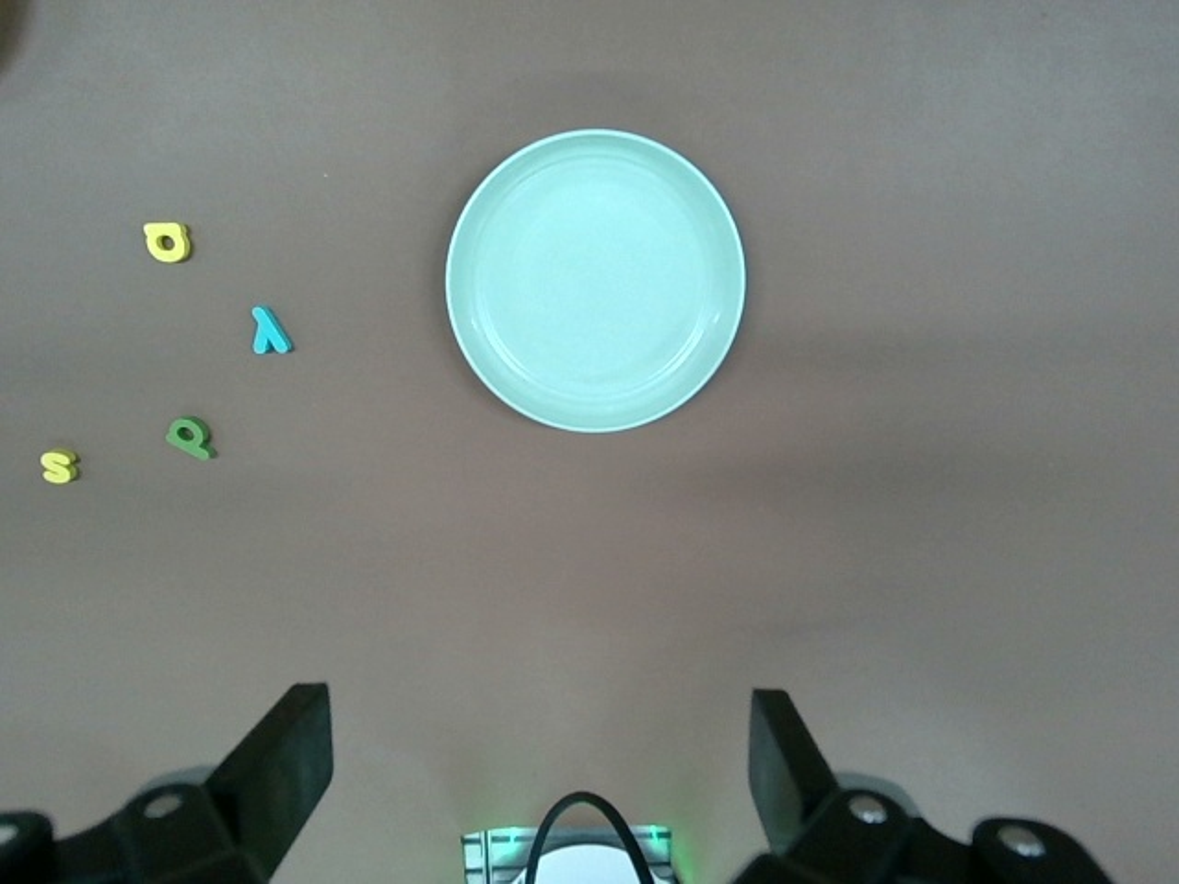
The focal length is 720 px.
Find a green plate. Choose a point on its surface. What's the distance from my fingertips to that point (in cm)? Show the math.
Where the fingertips would meet: pixel (547, 704), depth ≈ 16.4 cm
Green plate: pixel (594, 280), depth ≈ 49.0 cm
Forward = object depth − fingertip depth = 49.0 − 16.4 = 32.6 cm
Right of the fingertips ≈ 1.1 cm
Down from the fingertips ≈ -17.3 cm
Distance = √(forward² + right² + down²) = √(32.6² + 1.1² + (-17.3)²) = 36.9 cm
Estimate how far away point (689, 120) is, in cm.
46.3
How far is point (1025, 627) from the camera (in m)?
0.609
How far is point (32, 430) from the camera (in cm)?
51.5
